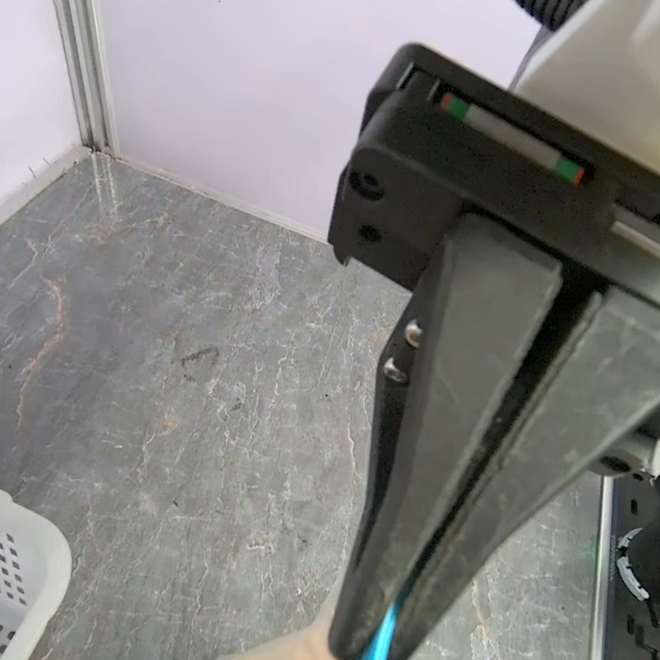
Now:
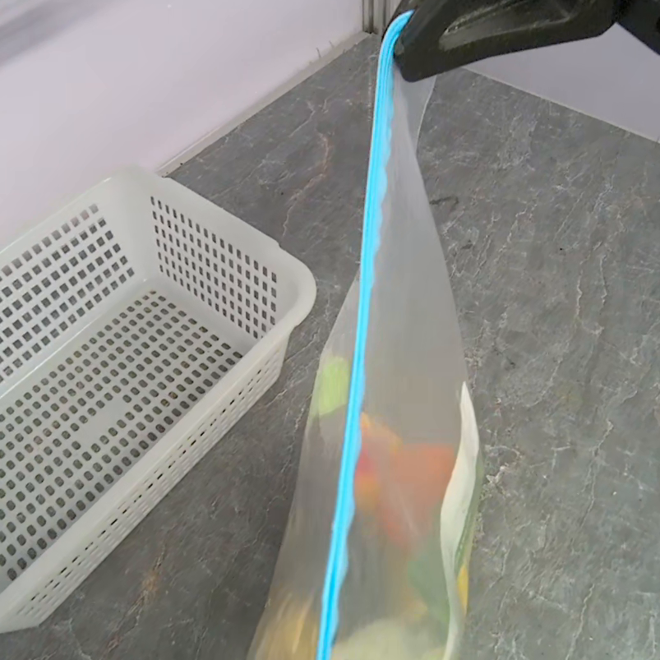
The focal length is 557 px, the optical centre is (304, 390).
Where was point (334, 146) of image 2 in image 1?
[69, 296]
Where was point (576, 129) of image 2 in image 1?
[316, 259]
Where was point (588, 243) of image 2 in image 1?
[348, 385]
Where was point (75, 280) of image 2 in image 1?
out of view
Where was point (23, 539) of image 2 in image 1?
out of view
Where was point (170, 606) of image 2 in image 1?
out of view
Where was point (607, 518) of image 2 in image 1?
out of view
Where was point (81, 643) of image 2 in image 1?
out of view
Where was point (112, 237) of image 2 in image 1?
out of view
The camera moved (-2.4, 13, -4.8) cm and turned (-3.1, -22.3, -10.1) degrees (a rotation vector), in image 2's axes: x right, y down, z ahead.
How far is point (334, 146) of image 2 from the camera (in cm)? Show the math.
Match in image 1: (69, 296)
Lens distortion: small, but non-square pixels can throw off triangulation
Estimated depth ≈ 67.7 cm
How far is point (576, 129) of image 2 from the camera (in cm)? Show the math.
Match in image 1: (316, 259)
Lens distortion: small, but non-square pixels can throw off triangulation
Estimated depth ≈ 64.9 cm
